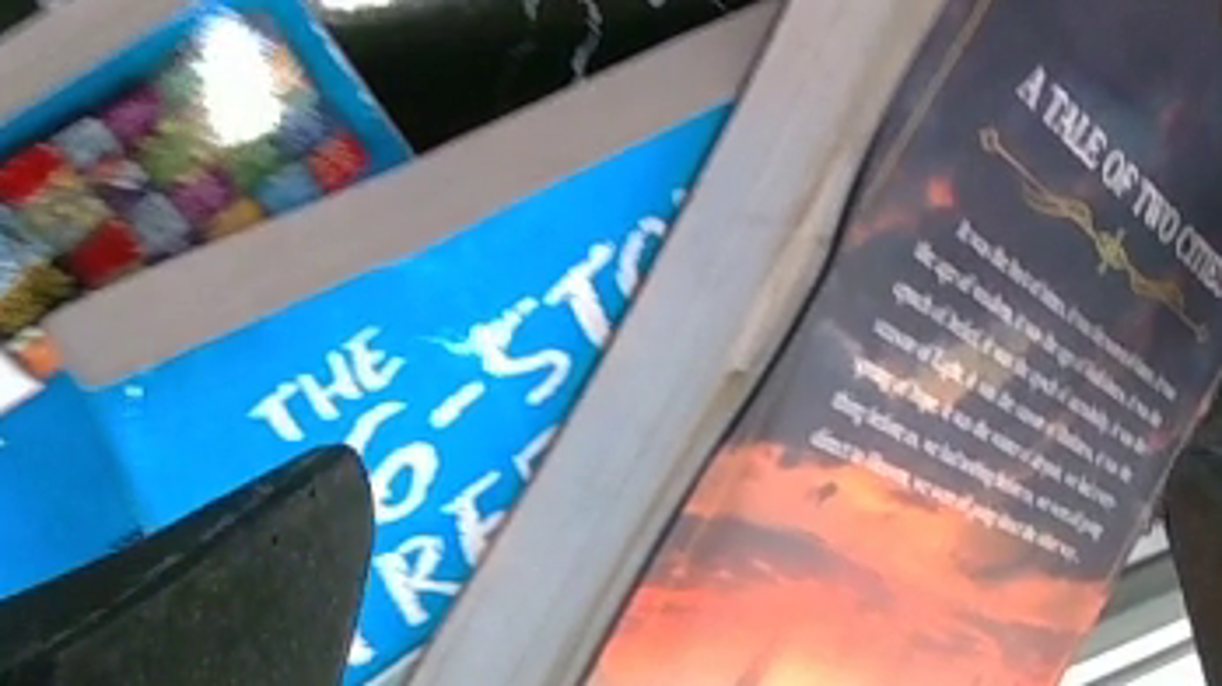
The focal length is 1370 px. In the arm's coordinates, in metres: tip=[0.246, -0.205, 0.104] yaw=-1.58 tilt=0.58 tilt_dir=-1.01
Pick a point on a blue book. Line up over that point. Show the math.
Blue book: pixel (421, 323)
Spot straight below the gripper: (587, 232)
Offset right in the picture ≈ -0.026 m
Offset up in the picture ≈ -0.004 m
Picture right, in the arm's axes = (cos(yaw), sin(yaw)) = (cos(-1.58), sin(-1.58)) = (-0.009, -1.000)
Picture up, in the arm's axes = (-sin(yaw), cos(yaw)) = (1.000, -0.009)
Move = offset right · picture right + offset up · picture up = -0.026 · (-0.009, -1.000) + (-0.004) · (1.000, -0.009) = (-0.004, 0.026) m
Target = tip + move = (0.246, -0.205) + (-0.004, 0.026) = (0.242, -0.179) m
Distance to move = √((-0.004)² + 0.026²) = 0.026 m
Already lined up (within 0.02 m)? 0.026 ≥ 0.02, so no
